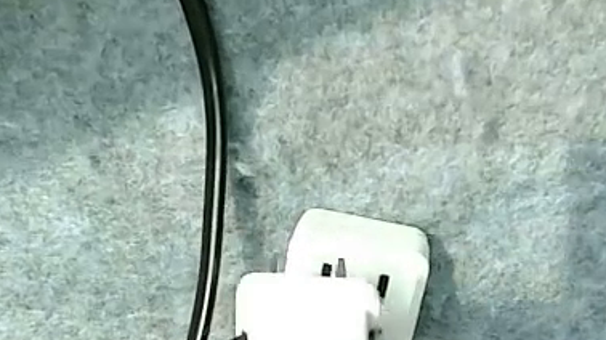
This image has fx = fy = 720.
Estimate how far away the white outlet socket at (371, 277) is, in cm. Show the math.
True span ≈ 3.1 cm
Edges: (288, 257), (423, 290)
Apparent span = √((423 − 288)² + (290 − 257)²) = 139 px
Distance = focal length × true span / apparent span = 720 × 3.1 / 139 = 16.1 cm
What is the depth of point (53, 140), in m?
0.16
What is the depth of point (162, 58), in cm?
15.5
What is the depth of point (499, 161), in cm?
16.1
